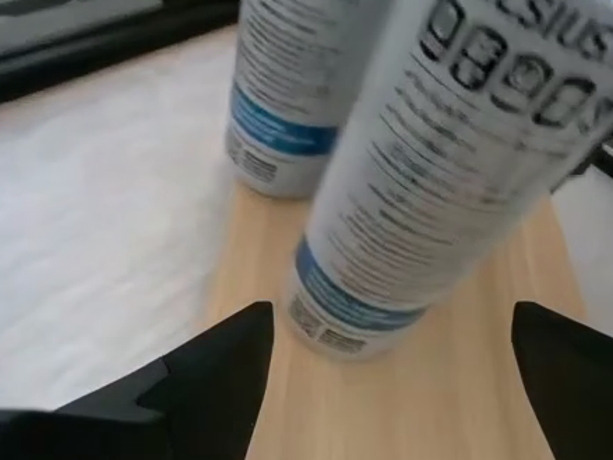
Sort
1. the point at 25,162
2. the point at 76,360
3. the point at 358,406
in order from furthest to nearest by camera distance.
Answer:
the point at 25,162 > the point at 76,360 > the point at 358,406

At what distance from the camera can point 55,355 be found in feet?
0.655

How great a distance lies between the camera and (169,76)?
1.053ft

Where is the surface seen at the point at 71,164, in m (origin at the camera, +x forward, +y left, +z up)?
(0.259, 0.127, 0.036)

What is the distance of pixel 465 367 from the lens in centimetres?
19.3

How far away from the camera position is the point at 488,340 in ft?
0.667

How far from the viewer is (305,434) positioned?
0.161 metres

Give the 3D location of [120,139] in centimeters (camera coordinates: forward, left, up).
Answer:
(27.8, 10.8, 5.3)

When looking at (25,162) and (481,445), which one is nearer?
(481,445)

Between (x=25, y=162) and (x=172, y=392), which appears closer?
(x=172, y=392)

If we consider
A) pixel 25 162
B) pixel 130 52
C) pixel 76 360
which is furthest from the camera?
pixel 130 52

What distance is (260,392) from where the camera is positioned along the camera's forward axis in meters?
0.095

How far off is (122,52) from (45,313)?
189 millimetres

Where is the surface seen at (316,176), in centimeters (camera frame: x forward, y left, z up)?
(20.9, -0.5, 2.4)

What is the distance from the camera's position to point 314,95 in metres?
0.172

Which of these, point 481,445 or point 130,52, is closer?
point 481,445

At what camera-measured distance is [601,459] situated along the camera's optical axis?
0.069 m

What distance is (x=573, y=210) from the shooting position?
0.349 meters

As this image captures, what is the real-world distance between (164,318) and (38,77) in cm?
17.0

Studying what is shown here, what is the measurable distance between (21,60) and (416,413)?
0.930 feet

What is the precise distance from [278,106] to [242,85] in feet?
0.064

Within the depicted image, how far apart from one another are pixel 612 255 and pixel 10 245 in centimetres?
39.2

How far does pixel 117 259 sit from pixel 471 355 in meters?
0.176
